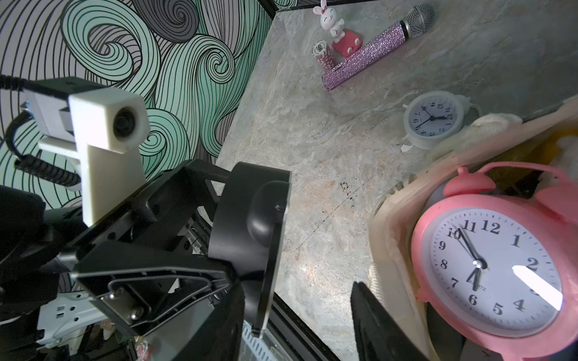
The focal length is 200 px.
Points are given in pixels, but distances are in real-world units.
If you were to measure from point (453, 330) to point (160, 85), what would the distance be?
0.759 meters

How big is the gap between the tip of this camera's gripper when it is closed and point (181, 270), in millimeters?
69

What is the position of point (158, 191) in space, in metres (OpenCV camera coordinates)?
(-0.109, 0.010, 0.162)

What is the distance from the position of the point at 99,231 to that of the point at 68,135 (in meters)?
0.058

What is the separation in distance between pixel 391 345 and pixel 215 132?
2.539ft

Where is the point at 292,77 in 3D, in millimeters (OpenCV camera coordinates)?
(-5, -278, 598)

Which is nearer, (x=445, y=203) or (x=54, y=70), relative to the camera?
(x=445, y=203)

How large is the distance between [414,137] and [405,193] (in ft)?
0.757

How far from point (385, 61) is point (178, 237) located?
50.3 cm

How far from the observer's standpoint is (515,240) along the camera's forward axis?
149 mm

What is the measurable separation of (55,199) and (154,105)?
1.062 ft

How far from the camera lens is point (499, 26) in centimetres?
35.7

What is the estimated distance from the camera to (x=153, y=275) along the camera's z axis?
116 millimetres

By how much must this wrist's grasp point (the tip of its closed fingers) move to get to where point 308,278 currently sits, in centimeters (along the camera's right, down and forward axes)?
(3.2, 15.5, 35.1)

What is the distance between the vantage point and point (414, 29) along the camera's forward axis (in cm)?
40.4

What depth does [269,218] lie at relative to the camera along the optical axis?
113 millimetres

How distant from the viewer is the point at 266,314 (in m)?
0.116

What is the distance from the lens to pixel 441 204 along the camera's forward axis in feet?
0.616

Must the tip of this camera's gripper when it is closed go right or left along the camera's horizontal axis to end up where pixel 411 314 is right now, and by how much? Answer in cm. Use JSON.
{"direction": "right", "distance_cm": 9.3}

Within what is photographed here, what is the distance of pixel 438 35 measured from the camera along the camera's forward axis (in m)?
0.406

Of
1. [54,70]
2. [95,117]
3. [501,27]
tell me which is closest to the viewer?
[95,117]

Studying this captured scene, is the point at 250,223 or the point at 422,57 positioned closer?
the point at 250,223

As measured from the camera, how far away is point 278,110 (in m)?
0.601

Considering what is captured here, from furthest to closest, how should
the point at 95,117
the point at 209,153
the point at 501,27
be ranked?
1. the point at 209,153
2. the point at 501,27
3. the point at 95,117

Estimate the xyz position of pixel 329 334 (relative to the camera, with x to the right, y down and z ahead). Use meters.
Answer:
(0.070, 0.288, 0.400)

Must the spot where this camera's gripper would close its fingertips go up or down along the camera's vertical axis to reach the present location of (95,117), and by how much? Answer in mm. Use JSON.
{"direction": "up", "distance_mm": 83}

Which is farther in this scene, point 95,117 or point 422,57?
point 422,57
